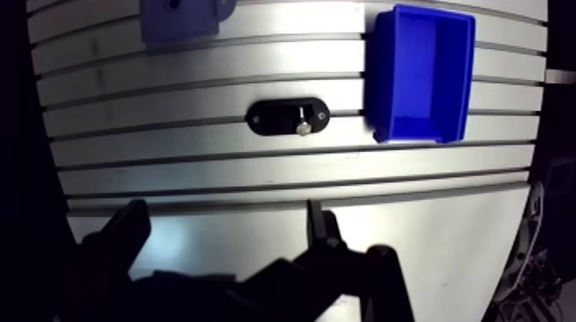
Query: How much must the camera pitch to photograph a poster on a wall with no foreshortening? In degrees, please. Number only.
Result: 70
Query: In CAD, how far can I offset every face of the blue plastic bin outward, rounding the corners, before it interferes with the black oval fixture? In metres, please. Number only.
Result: 0.051
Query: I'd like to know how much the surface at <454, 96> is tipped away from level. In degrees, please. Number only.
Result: 86
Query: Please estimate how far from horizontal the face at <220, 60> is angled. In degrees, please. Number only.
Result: 0
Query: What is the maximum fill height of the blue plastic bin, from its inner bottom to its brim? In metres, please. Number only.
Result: 0.073
